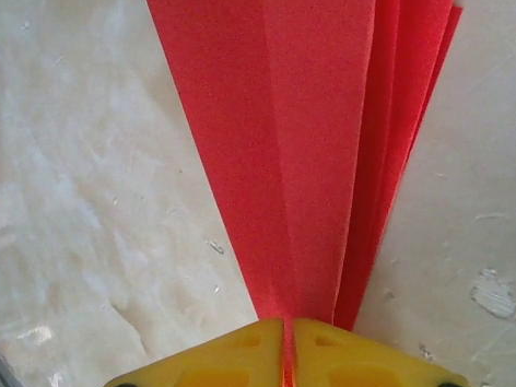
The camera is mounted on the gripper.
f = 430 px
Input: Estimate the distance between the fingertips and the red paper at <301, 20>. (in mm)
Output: 67 mm
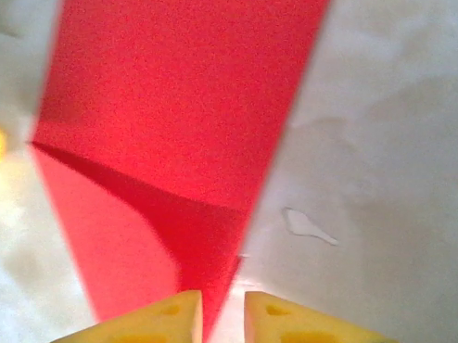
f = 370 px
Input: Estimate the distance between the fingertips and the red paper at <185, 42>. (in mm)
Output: 80 mm
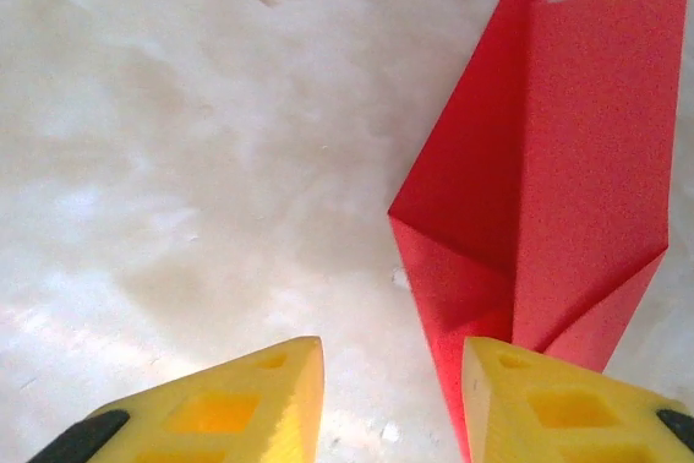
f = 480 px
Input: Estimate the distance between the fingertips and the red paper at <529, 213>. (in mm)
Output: 99 mm
